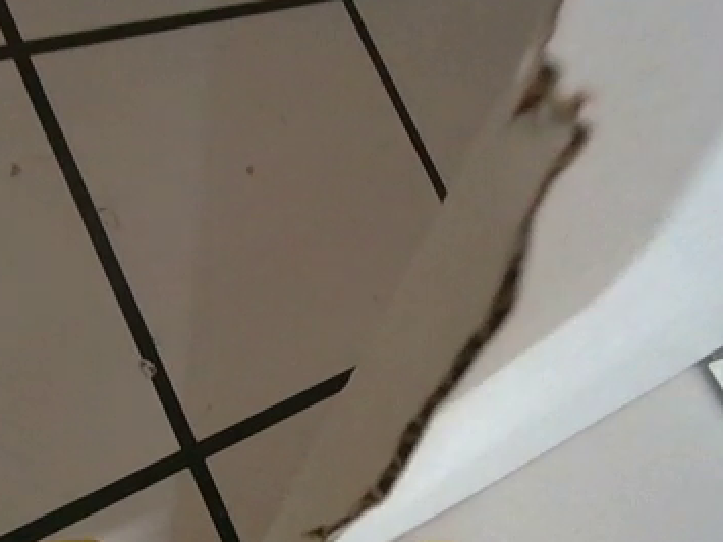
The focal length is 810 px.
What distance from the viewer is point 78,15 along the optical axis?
0.616ft

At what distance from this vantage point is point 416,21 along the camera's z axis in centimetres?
25.0

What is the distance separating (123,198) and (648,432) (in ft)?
0.547

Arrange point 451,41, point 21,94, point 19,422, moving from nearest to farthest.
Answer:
point 19,422
point 21,94
point 451,41

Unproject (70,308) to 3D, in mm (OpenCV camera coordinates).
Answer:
(-62, 8, 165)

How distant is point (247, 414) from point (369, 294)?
0.048 meters

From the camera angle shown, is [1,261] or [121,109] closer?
[1,261]

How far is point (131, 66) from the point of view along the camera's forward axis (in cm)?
19.1

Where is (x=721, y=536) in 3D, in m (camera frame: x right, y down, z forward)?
(0.105, 0.078, 0.252)

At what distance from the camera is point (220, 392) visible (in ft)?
0.585

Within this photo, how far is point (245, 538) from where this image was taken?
171mm

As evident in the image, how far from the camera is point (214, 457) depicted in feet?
0.568

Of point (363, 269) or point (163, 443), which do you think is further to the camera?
point (363, 269)

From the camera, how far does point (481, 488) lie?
0.209 meters

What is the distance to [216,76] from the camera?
0.204 meters

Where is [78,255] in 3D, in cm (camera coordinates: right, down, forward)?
(-6.2, -0.3, 17.0)

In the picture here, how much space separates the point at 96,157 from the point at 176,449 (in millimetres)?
68

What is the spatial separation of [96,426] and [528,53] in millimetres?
188

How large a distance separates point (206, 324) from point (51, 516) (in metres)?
0.054

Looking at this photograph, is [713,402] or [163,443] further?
[713,402]

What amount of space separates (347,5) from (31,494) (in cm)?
16.1

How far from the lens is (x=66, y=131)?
177 mm

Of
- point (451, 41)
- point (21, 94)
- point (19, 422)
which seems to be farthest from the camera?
point (451, 41)
